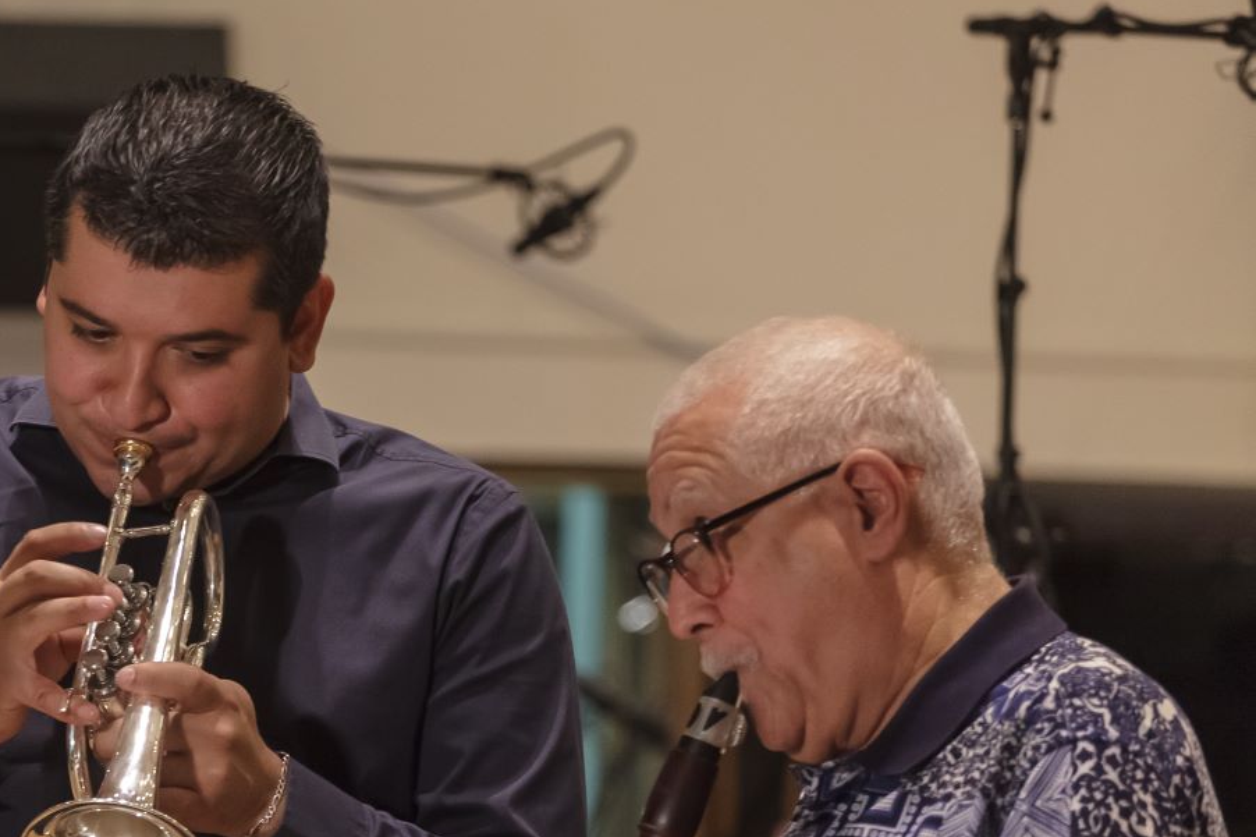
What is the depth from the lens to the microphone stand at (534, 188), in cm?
791.7
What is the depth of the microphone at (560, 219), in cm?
776.7
